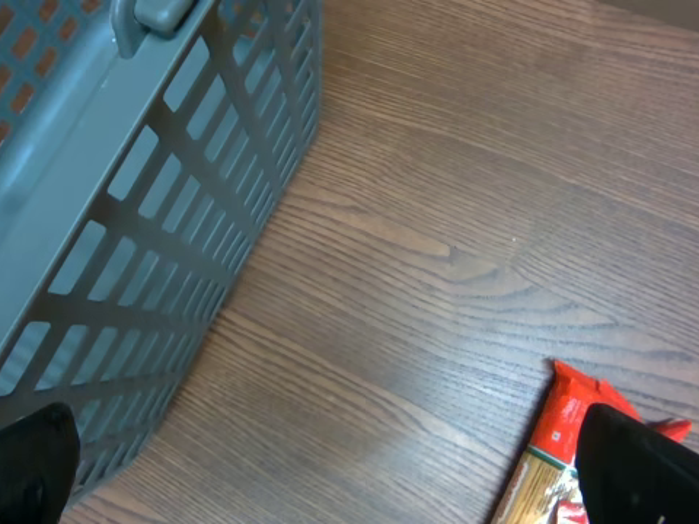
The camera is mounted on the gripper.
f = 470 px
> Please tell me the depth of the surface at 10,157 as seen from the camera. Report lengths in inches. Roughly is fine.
roughly 15 inches
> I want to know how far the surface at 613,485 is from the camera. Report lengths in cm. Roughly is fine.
roughly 8 centimeters
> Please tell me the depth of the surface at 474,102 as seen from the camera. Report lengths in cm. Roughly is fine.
roughly 41 centimeters
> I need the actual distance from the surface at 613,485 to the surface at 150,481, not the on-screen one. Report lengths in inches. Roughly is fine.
roughly 14 inches
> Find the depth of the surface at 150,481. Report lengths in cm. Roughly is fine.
roughly 36 centimeters
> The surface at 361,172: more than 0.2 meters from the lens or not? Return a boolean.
true
